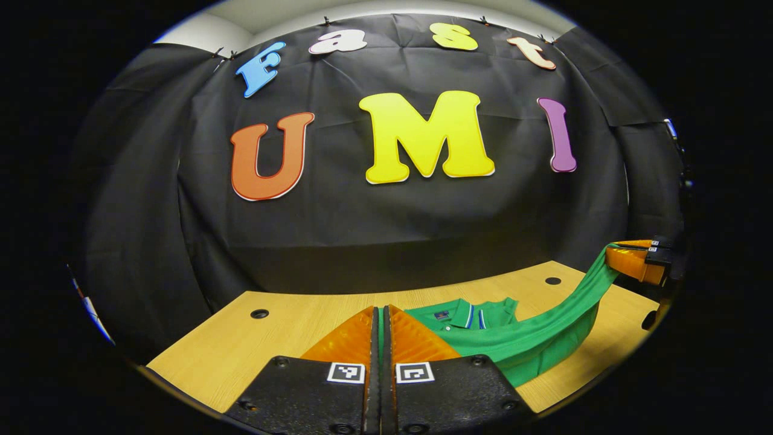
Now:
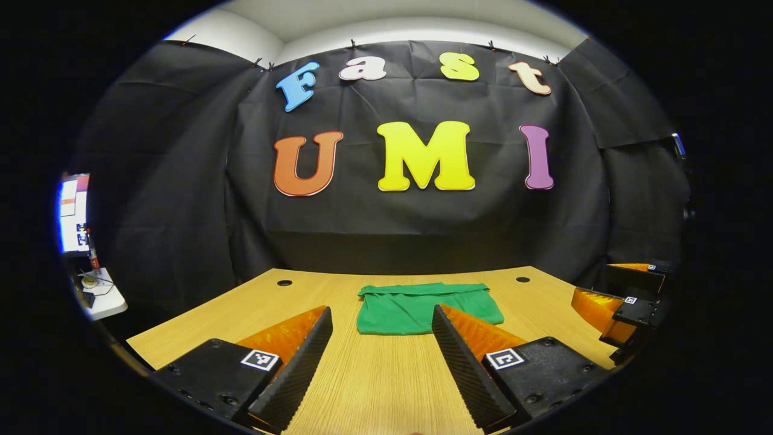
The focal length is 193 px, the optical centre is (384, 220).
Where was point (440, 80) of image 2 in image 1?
[433, 49]
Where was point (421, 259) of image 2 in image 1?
[431, 270]
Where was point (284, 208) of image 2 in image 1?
[247, 217]
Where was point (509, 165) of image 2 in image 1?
[531, 144]
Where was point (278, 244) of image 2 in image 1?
[246, 264]
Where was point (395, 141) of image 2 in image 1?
[384, 116]
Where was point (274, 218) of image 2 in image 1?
[236, 232]
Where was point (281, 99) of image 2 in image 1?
[240, 86]
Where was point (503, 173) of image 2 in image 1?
[525, 153]
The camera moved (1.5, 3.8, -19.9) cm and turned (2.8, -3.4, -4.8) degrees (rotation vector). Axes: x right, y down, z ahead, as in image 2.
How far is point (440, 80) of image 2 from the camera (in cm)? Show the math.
In image 1: (433, 49)
Lens distortion: too large to triangulate
Depth ≈ 66.3 cm
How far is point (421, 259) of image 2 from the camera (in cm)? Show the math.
In image 1: (431, 270)
Lens distortion: too large to triangulate
Depth ≈ 73.3 cm
